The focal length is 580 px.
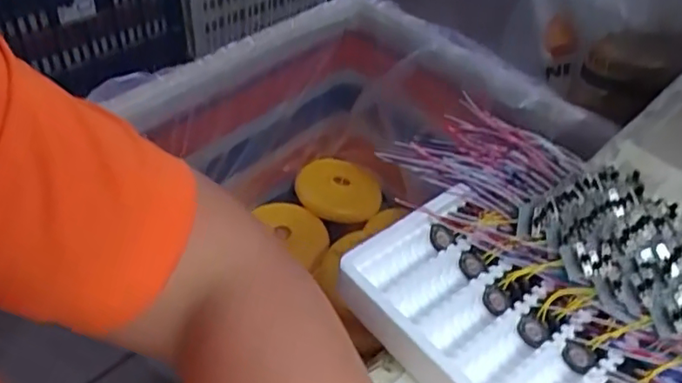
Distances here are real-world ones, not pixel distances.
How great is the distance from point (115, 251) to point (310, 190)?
0.990 metres

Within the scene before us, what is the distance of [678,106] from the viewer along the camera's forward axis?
2.197 ft

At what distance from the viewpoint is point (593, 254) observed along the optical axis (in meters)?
0.426

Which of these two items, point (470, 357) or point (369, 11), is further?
point (369, 11)

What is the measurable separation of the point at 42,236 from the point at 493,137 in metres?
0.407

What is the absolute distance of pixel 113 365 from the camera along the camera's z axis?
1.122m

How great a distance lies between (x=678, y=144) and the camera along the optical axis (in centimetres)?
64.5

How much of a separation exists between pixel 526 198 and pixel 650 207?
0.328 feet

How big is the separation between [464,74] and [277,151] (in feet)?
1.380

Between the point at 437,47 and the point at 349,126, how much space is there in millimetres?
288

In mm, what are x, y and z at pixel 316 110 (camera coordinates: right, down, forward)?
(-54, -175, 1268)

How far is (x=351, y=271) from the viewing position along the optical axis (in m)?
0.416

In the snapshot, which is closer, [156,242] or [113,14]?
[156,242]

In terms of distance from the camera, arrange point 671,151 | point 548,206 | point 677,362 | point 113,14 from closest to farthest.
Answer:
point 677,362, point 548,206, point 671,151, point 113,14

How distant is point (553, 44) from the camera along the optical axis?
120.6 centimetres

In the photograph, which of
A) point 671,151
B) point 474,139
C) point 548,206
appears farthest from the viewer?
point 671,151

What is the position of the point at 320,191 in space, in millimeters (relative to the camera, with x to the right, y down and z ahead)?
(-43, 1, 1222)

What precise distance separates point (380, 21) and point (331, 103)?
0.209 meters

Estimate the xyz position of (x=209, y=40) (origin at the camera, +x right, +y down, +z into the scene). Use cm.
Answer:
(-40.8, -46.8, 181.0)

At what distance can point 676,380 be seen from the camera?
38.6 cm

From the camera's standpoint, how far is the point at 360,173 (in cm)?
126.6

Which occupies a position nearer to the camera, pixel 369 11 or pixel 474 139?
pixel 474 139

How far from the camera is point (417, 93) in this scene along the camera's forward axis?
1.058 metres
